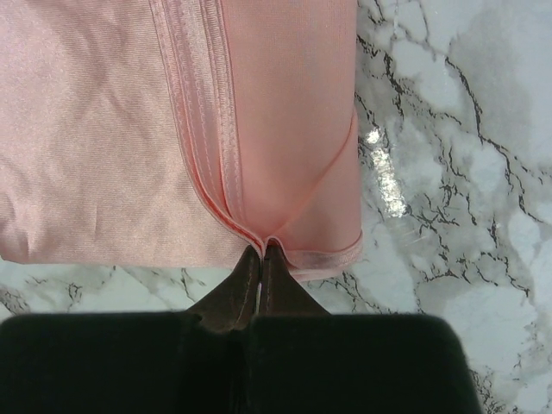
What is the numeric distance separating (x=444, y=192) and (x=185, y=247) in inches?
4.75

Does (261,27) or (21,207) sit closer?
(261,27)

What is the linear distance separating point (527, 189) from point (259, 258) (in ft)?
0.384

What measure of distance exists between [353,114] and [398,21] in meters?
0.035

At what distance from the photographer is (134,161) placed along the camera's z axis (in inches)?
5.85

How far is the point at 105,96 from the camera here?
0.139 metres

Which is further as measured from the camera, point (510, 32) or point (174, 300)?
point (174, 300)

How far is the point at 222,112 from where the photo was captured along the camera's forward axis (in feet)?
0.431

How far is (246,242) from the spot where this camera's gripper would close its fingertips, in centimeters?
1.2

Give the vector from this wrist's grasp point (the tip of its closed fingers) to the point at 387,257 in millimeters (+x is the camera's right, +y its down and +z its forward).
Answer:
(59, 4, 15)

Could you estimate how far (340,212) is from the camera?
141mm

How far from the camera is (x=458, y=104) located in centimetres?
13.0

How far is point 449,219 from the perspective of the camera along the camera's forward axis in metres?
0.152

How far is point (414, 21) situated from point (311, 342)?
12.6 cm

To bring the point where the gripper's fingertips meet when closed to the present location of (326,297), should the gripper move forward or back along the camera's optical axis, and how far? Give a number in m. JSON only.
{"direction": "forward", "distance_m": 0.029}

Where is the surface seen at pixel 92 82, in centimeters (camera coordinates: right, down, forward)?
(-7.6, -5.2, 13.7)

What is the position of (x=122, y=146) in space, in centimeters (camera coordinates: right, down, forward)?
(-6.8, -2.7, 14.7)

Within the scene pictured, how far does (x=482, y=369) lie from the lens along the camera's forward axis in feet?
0.625

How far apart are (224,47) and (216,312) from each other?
0.094 meters

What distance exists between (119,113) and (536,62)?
0.162 m

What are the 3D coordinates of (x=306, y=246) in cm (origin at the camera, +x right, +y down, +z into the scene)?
(1.2, 1.6, 14.5)

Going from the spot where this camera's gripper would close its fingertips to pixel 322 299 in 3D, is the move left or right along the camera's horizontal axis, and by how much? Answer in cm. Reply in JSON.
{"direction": "right", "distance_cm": 2.9}

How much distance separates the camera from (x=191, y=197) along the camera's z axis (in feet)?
0.495

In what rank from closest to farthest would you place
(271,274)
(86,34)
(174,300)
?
1. (271,274)
2. (86,34)
3. (174,300)

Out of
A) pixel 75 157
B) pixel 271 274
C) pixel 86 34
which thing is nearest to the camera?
pixel 271 274

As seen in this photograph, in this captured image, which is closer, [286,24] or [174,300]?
[286,24]

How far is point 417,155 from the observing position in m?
0.140
